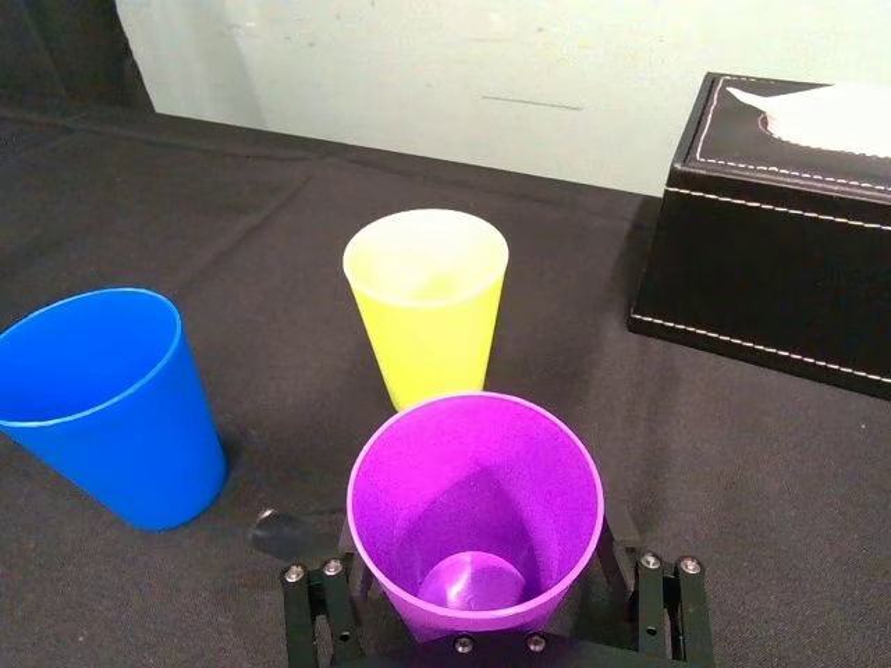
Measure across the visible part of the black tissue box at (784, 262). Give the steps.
True size ≈ 13.9 cm
Endpoints: (757, 364), (832, 83)
Size in the image = √((832 − 757)² + (364 − 83)²) = 291 px
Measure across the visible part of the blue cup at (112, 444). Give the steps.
True size ≈ 9.2 cm
Endpoints: (67, 298), (139, 528)
Size in the image = √((139 − 67)² + (528 − 298)²) = 241 px
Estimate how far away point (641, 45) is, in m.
0.561
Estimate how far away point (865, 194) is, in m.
0.209
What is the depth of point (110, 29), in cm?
67.4
